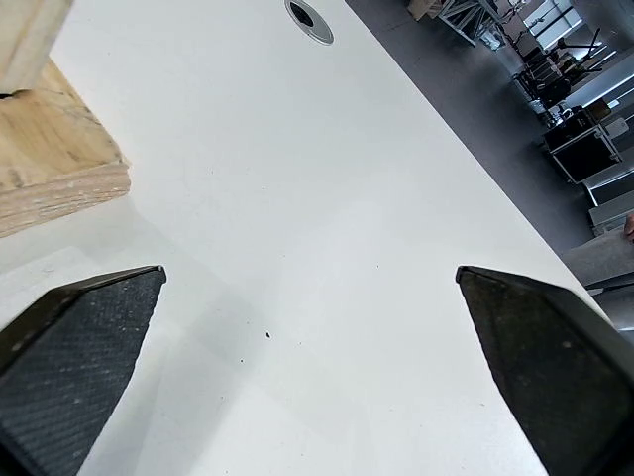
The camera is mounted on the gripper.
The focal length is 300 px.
Q: Tell me the distance between the camera and the surface at [537, 258]. [m] Number only.
A: 0.415
Q: Tell me the distance between the camera and the surface at [408, 348]. [m] Number only.
A: 0.194
Q: Tell me the distance between the camera and the surface at [249, 294]. [m] Number only.
A: 0.146
Q: Tell me the distance between the camera and the surface at [364, 234]. [m] Number only.
A: 0.220
Q: Tell me the distance between the camera and the surface at [325, 331]. [m] Number only.
A: 0.163
